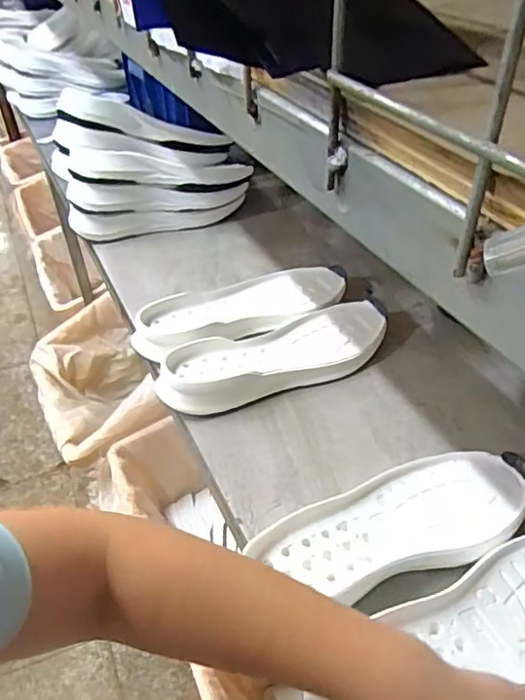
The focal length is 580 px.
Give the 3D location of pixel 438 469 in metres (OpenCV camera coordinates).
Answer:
(0.167, 0.115, 0.539)

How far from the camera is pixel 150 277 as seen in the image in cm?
88.5

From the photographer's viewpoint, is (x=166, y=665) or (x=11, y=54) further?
(x=11, y=54)

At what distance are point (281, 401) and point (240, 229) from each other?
1.445 ft

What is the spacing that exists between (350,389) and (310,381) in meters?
0.047

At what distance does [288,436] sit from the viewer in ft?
1.983

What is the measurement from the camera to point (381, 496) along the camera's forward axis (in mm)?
520

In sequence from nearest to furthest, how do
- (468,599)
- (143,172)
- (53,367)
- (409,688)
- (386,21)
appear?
(386,21) → (409,688) → (468,599) → (143,172) → (53,367)

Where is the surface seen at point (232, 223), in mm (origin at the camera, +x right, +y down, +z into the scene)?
(-51, -208, 1014)

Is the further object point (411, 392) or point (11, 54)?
point (11, 54)

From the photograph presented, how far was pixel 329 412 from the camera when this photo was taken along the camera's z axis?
63.8 cm

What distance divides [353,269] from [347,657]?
0.709 meters

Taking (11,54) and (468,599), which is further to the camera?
(11,54)

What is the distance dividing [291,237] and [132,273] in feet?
0.884

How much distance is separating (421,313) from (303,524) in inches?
16.15

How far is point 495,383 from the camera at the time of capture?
2.265ft

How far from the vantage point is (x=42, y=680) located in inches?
50.28

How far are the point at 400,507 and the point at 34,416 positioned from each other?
6.006 ft

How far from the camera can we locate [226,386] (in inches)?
24.70

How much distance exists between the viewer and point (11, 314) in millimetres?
2549

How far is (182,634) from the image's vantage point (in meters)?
0.308

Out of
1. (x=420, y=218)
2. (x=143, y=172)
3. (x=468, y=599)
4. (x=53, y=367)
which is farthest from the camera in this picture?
(x=53, y=367)

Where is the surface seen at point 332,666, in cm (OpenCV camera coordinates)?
(3.8, 17.0, 29.2)
